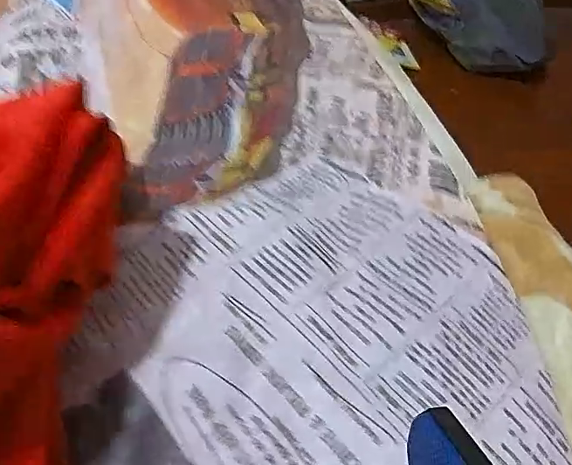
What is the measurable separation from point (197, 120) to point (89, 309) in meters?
0.18

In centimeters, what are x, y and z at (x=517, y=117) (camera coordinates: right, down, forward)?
(53.7, -26.5, 114.3)

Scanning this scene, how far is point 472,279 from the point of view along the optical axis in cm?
23.1

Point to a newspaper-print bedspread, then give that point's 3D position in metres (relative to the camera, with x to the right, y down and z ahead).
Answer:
(340, 321), at (0.022, 0.035, 0.216)

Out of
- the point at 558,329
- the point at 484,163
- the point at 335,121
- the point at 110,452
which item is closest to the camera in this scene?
the point at 110,452

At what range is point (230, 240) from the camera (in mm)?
258

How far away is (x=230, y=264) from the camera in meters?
0.24

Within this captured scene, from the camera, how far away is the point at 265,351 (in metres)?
0.21

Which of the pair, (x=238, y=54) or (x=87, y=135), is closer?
(x=87, y=135)

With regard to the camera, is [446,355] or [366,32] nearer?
[446,355]

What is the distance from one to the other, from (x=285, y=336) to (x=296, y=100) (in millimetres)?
206

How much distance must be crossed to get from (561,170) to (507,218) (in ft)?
2.99

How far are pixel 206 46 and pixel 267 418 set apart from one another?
0.33 metres

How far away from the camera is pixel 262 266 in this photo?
9.54 inches

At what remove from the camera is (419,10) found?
1.23 meters

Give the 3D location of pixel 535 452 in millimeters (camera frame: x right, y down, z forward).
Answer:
(95, 77, 172)

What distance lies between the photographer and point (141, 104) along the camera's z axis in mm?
387

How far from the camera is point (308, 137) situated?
0.34 meters
